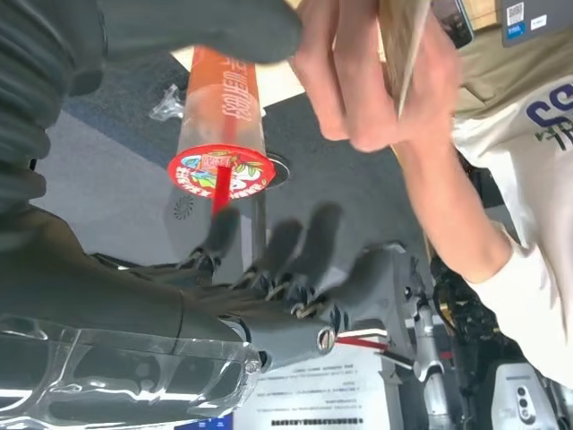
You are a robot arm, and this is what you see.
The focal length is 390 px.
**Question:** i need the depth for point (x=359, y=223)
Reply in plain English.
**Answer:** The camera sees point (x=359, y=223) at a depth of 304.3 cm.

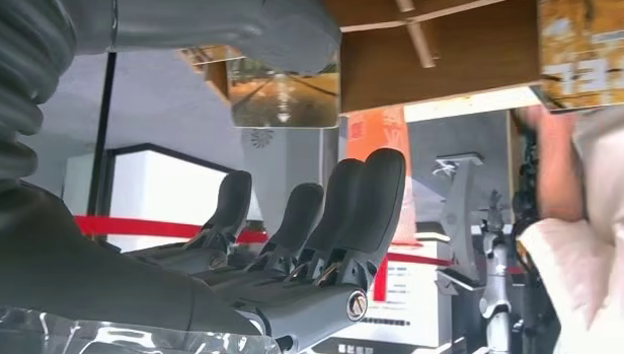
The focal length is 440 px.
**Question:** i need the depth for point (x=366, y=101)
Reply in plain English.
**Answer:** The camera sees point (x=366, y=101) at a depth of 18.7 cm.

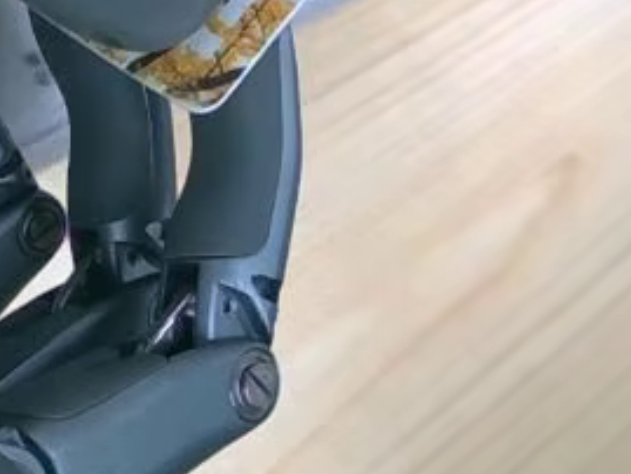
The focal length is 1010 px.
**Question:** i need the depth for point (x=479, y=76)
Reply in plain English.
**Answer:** The camera sees point (x=479, y=76) at a depth of 26.1 cm.

